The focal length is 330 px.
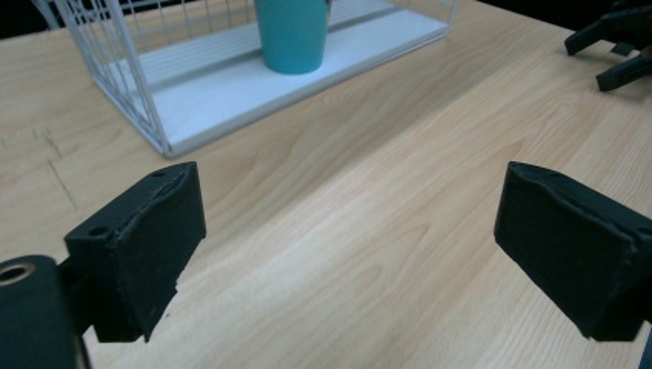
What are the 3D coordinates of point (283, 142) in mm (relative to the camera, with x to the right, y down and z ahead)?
(-35, -35, 277)

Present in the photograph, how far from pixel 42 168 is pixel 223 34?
0.228 m

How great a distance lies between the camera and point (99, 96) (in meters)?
0.307

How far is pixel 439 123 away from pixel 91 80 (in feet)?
1.108

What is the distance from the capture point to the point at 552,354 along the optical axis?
17.2cm

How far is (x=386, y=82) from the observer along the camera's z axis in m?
0.357

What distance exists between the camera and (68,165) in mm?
243

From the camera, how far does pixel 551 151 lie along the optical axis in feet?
0.956

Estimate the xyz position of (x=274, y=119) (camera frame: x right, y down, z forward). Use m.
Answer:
(-0.046, -0.059, 0.299)

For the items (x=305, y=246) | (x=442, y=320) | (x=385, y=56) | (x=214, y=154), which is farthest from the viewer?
(x=385, y=56)

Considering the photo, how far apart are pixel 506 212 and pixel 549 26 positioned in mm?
579

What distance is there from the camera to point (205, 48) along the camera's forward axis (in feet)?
1.154

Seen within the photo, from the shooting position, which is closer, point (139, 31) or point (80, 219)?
point (80, 219)

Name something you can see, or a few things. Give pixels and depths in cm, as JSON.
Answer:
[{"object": "rack", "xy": [231, 93], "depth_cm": 29.7}, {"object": "cup", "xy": [292, 36], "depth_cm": 29.2}]

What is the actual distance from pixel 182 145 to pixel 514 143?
280 millimetres

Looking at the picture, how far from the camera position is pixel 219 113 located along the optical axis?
277 millimetres

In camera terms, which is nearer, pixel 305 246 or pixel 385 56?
pixel 305 246

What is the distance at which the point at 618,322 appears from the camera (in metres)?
0.065
